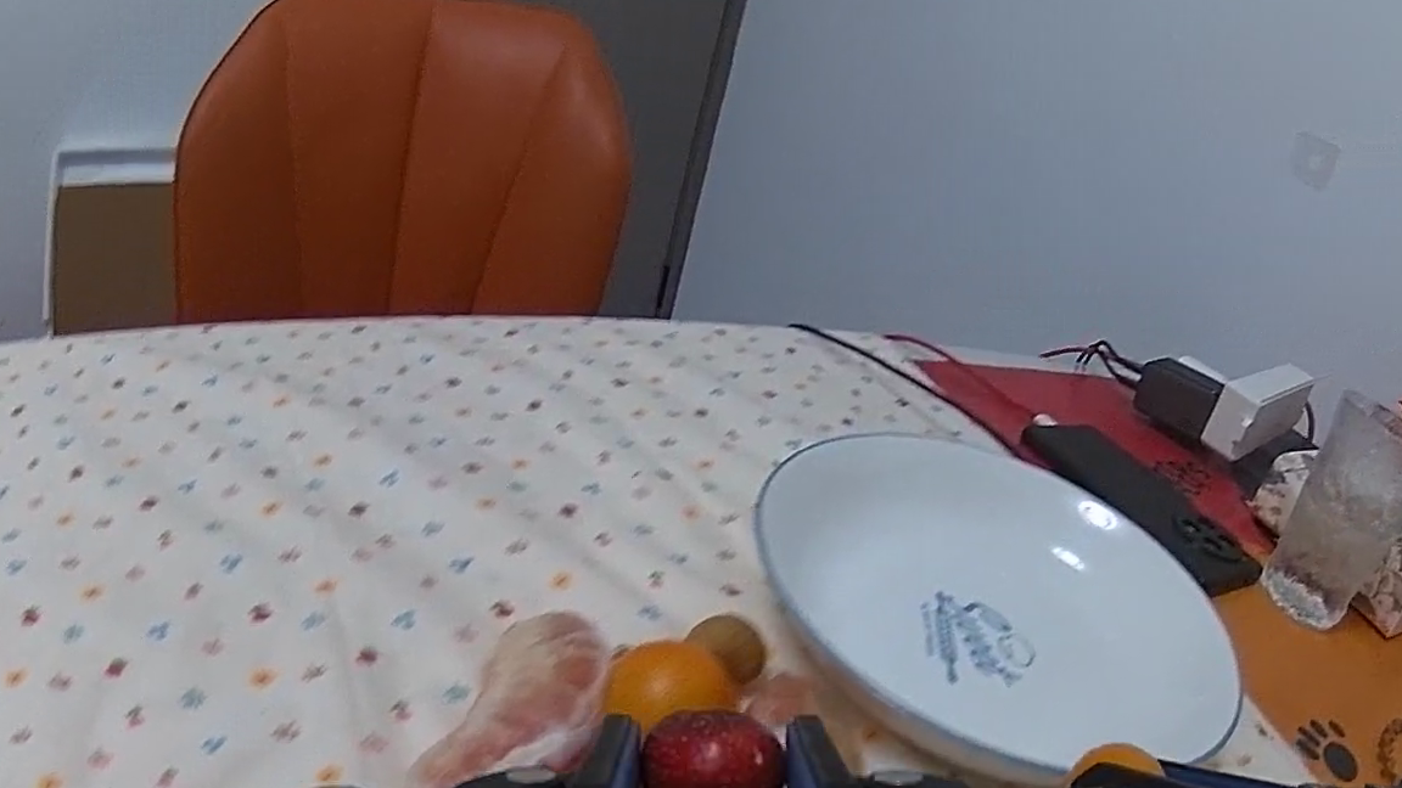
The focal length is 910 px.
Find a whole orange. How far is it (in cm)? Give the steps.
Location: (657, 679)
Opposite edges: (605, 699), (722, 666)
Size in the image = √((722 - 605)² + (699 - 666)²) = 122 px
Real size ≈ 3.5 cm
Distance = focal length · real size / size in the image = 910 · 3.5 / 122 = 26.1 cm
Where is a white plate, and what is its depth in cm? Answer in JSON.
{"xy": [1009, 624], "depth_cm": 37.2}
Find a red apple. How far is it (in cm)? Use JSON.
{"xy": [712, 766], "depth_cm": 14.0}
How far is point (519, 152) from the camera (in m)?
0.89
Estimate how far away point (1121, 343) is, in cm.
100.4
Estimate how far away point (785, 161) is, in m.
1.65
